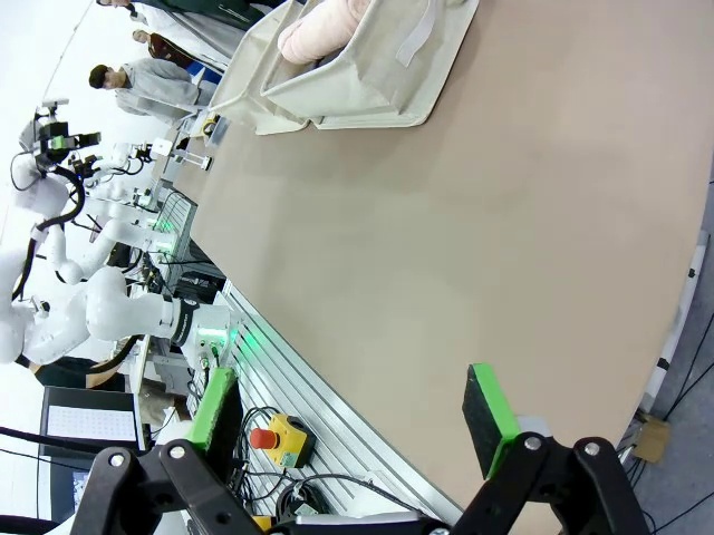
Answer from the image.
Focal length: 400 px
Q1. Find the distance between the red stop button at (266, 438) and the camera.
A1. 65.1 cm

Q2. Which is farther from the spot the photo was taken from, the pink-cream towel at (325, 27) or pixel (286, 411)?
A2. pixel (286, 411)

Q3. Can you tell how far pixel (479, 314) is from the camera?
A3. 33.2 cm

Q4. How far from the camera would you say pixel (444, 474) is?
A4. 31.2 cm

